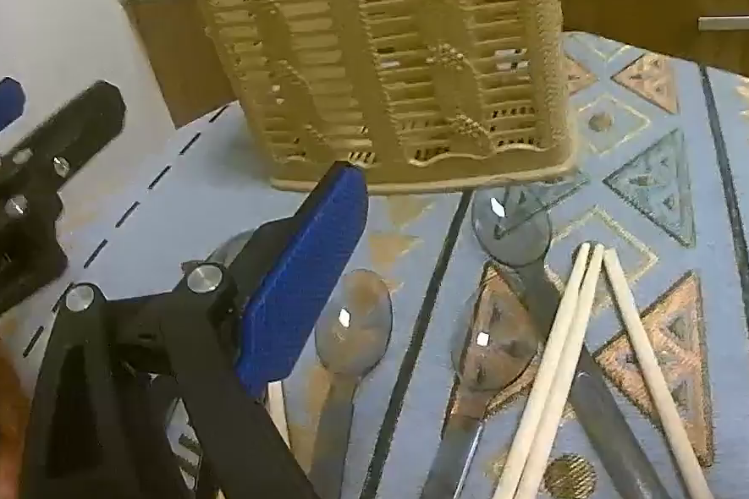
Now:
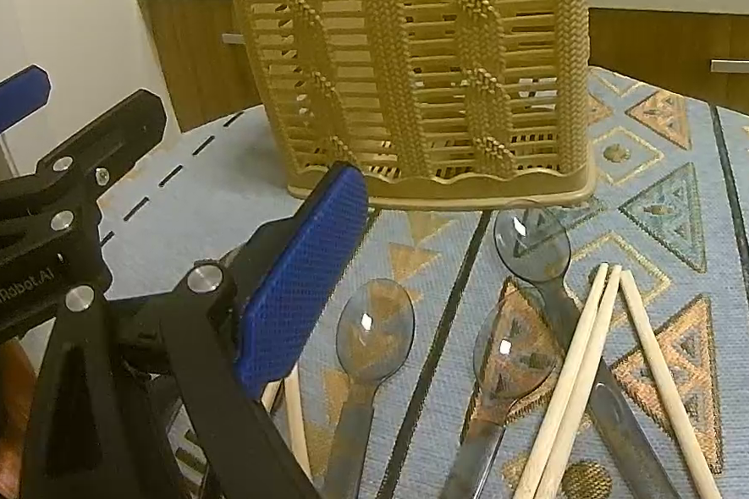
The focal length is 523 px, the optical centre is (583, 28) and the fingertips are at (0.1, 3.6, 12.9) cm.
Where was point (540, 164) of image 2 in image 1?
[521, 139]
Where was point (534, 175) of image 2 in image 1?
[512, 151]
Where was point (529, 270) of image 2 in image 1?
[509, 252]
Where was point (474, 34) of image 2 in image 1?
[435, 9]
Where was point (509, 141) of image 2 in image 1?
[486, 117]
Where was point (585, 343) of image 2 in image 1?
[566, 329]
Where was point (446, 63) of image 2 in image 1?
[415, 40]
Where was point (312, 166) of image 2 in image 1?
[293, 156]
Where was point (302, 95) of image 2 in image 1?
[277, 85]
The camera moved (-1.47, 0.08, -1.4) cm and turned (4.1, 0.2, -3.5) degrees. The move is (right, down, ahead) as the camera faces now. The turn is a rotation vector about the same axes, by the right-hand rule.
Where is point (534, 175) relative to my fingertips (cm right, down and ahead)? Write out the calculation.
In image 1: (512, 151)
Lens distortion: small
Without the rotation = (512, 151) rotated by (-4.1, -0.2, 3.5) degrees = (500, 187)
Parallax in x = 500 − 534 = -34 px
Pixels from centre = 500 − 583 = -83 px
Depth = (focal length × move right − pixels from centre × move ahead) / parallax = (523 × (-1.47) − (-83) × (-1.4)) / (-34) = (-768.81 − 116.2) / (-34) = -885.01 / (-34) = 26.0 cm
Right of the camera ≈ -2.5 cm
Down from the camera ≈ 7.6 cm
From the fingertips = (right, down, depth) − fingertips = (-2.5, 7.6, 26.0) − (0.1, 3.6, 12.9) = (-2.6, 4.0, 13.1) cm
Would the fingertips close on that exact spot? no
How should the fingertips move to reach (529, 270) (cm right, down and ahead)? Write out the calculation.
In image 1: (509, 252)
Lens distortion: large, but it mostly cancels out here
Without the rotation = (509, 252) rotated by (-4.1, -0.2, 3.5) degrees = (489, 293)
Parallax in x = 489 − 529 = -40 px
Pixels from centre = 489 − 583 = -94 px
Depth = (focal length × move right − pixels from centre × move ahead) / parallax = (523 × (-1.47) − (-94) × (-1.4)) / (-40) = (-768.81 − 131.6) / (-40) = -900.41 / (-40) = 22.5 cm
Right of the camera ≈ -2.5 cm
Down from the camera ≈ 11.3 cm
From the fingertips = (right, down, depth) − fingertips = (-2.5, 11.3, 22.5) − (0.1, 3.6, 12.9) = (-2.6, 7.7, 9.6) cm
Would the fingertips close on that exact spot? no
